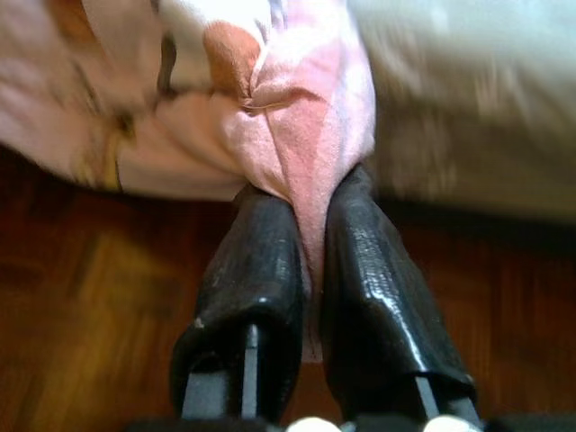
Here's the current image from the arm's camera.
From where the camera stands, is point <297, 113> or point <408, 44> closer?
Point <297, 113>, I think.
Is it point <438, 116> or point <29, 229> that's farther from the camera?
Farther: point <29, 229>
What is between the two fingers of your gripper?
a bunched-up fold of pink fabric
If you measured from the camera, how much farther would point <153, 286> be than the blanket at pixel <298, 126>? Round it.
72 centimeters behind.
What is the distance between the camera and point <453, 67>? Round it.
I'd estimate 43 centimeters.
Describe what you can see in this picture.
Two black gripper fingers pinch a fold of pink patterned cloth, with pale fabric at the upper right and a brown parquet-like floor below.
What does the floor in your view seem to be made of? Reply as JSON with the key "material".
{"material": "wood"}
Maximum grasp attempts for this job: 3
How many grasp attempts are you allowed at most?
3 attempts
